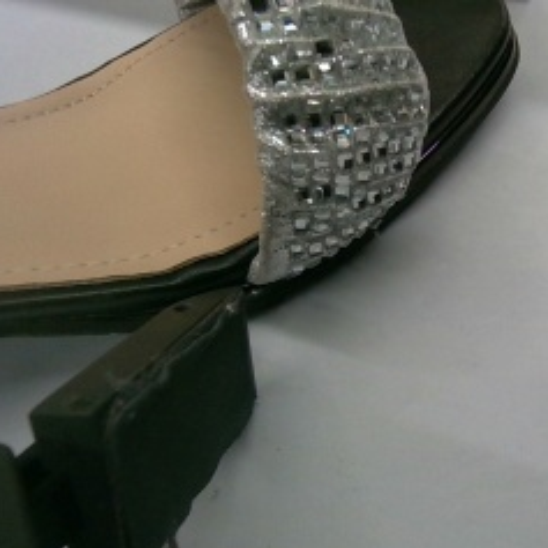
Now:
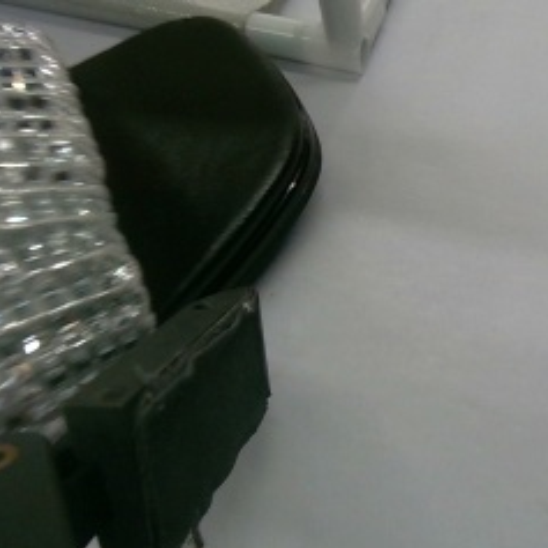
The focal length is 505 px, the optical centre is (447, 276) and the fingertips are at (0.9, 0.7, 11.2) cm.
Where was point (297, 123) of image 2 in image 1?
[502, 14]
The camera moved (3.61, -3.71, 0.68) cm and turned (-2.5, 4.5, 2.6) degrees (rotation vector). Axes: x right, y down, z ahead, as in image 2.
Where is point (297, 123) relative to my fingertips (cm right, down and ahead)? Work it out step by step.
Match in image 1: (502, 14)
Lens distortion: small
Corrected for the turn = (502, 14) rotated by (2.5, -4.5, -2.6) degrees = (450, -15)
Parallax in x = 450 - 297 = 153 px
Pixels from centre = 450 - 447 = 3 px
Depth = (focal length * move right - pixels from centre * move ahead) / parallax = (505 * 3.61 - 3 * 0.68) / 153 = (1823.05 - 2.04) / 153 = 1821.01 / 153 = 11.9 cm
Right of the camera = (x - centre x) * depth / focal length = (297 - 447) * 11.9 / 505 = -3.5 cm
Down from the camera = (y - centre y) * depth / focal length = (123 - 276) * 11.9 / 505 = -3.6 cm
Offset = (right, down, depth) - fingertips = (-3.5, -3.6, 11.9) - (0.9, 0.7, 11.2) = (-4.4, -4.3, 0.7) cm
Between the fingers? no
